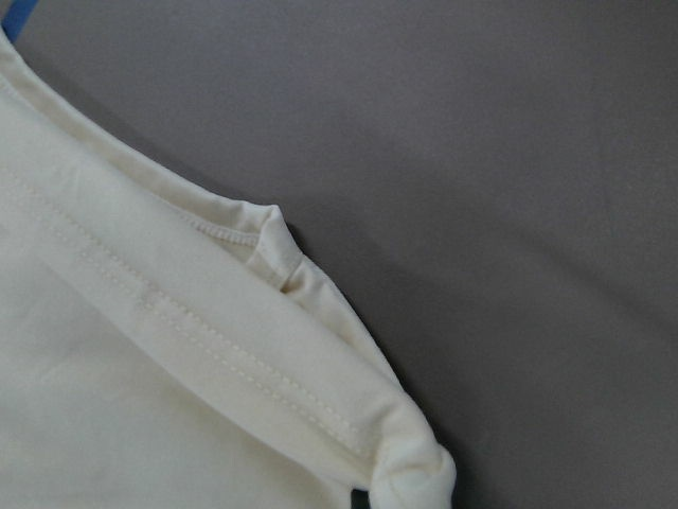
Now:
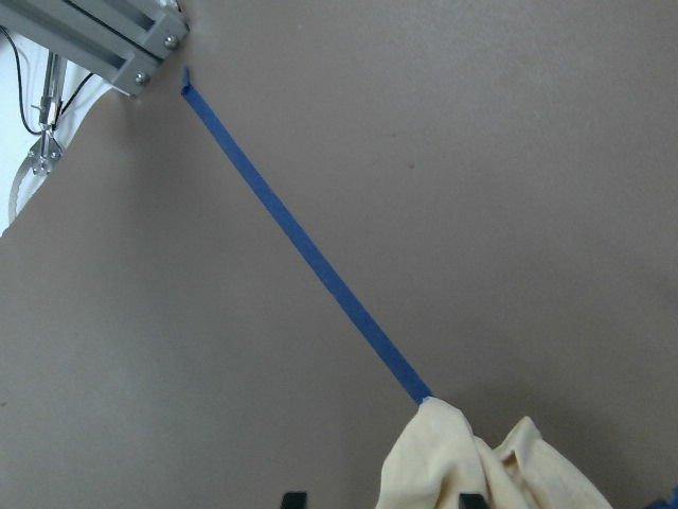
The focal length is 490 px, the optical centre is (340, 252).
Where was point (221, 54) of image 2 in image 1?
out of view
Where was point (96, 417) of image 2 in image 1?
out of view
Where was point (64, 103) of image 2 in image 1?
out of view
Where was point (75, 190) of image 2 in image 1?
out of view
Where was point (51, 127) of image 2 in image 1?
out of view
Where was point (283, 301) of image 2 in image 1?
out of view
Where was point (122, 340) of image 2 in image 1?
out of view
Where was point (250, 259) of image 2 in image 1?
out of view
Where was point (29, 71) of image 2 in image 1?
out of view
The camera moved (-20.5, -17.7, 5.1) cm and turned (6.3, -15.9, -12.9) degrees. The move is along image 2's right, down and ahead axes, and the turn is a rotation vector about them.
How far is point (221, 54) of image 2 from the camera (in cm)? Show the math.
In image 1: out of view, so can't triangulate
Depth ≈ 33.0 cm
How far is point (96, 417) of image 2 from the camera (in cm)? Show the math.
In image 1: out of view, so can't triangulate
Depth ≈ 33.7 cm
